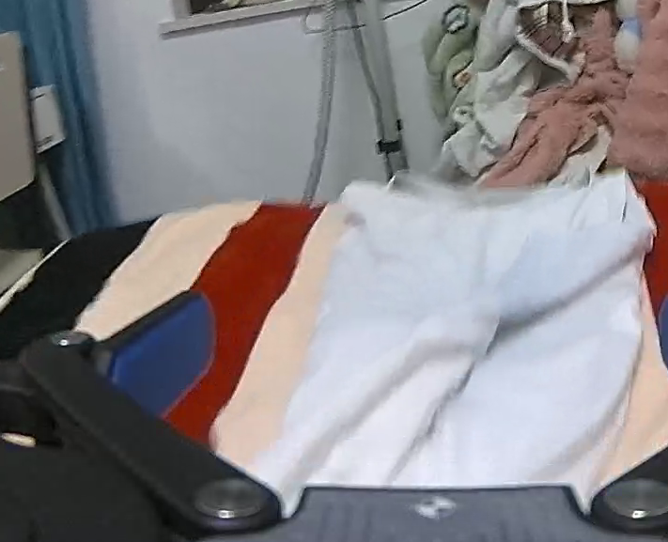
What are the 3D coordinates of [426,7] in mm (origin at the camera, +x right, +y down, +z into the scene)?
(217, -638, 1594)

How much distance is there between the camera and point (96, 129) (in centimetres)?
200.7

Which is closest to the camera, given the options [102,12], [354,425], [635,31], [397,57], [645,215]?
[354,425]

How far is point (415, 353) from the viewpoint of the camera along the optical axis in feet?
1.494

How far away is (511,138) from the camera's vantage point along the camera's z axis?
125.8 cm

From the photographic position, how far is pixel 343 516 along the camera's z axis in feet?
0.204

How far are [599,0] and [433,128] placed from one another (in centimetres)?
59.4

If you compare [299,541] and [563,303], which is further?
[563,303]

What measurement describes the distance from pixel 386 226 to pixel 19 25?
5.712 feet

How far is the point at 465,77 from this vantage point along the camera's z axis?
1419 millimetres

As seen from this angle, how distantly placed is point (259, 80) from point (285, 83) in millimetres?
76

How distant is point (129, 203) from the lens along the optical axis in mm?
2116

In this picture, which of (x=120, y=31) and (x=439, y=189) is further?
(x=120, y=31)

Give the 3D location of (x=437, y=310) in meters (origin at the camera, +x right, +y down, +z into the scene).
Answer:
(0.075, 0.029, 0.507)

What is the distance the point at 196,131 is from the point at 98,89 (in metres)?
0.359

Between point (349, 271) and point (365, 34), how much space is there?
995mm

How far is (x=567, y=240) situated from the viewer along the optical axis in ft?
1.836

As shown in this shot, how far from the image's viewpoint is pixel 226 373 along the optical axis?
52.7 centimetres

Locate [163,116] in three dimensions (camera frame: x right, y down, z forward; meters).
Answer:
(-0.512, -0.436, 1.983)

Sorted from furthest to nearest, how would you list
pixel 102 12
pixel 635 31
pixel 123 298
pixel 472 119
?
pixel 102 12, pixel 472 119, pixel 635 31, pixel 123 298

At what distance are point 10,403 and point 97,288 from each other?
60.5 cm

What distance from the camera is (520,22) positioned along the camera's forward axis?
117.3 cm

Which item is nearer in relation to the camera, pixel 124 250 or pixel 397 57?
pixel 124 250
